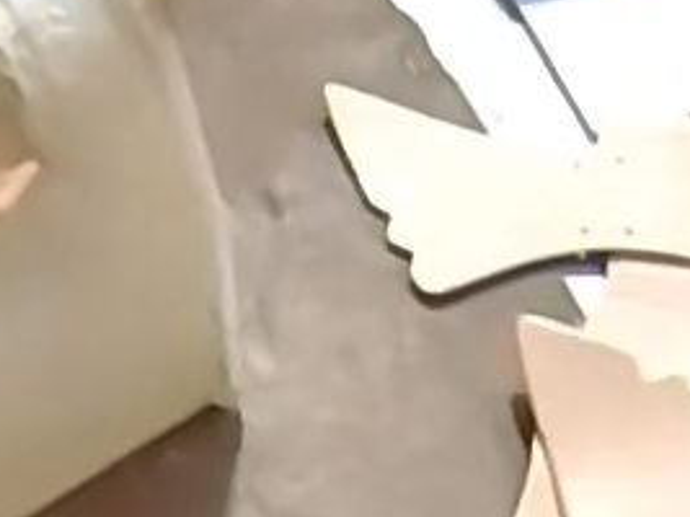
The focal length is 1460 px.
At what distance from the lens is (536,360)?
1.797 ft

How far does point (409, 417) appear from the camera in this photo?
55.4 cm

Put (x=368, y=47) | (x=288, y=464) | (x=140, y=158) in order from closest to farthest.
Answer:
(x=140, y=158), (x=288, y=464), (x=368, y=47)

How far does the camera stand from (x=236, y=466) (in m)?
0.542

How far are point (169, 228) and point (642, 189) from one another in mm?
252

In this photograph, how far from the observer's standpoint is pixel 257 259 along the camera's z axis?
60.0cm

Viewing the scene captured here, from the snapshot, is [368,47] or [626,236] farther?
[368,47]

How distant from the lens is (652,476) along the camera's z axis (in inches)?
20.56

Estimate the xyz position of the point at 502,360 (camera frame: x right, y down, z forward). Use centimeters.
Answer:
(6.1, 3.9, 56.3)

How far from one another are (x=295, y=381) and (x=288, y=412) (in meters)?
0.015

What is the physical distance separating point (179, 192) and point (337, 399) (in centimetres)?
16.1

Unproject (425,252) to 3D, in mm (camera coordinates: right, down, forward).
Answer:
(33, -3, 594)

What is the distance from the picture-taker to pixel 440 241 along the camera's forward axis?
595 millimetres

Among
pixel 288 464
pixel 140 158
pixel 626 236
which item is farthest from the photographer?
pixel 626 236

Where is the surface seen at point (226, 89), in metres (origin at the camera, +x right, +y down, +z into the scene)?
(-0.051, -0.072, 0.626)

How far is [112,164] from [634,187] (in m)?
0.272

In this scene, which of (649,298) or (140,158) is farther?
(649,298)

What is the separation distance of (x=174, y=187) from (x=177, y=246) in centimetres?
2.2

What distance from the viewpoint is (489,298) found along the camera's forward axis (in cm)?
58.4

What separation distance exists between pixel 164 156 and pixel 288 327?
181 millimetres

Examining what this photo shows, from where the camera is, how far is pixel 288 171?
0.618m

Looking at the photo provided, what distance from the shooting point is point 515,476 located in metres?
0.535

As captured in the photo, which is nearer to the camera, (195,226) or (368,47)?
(195,226)
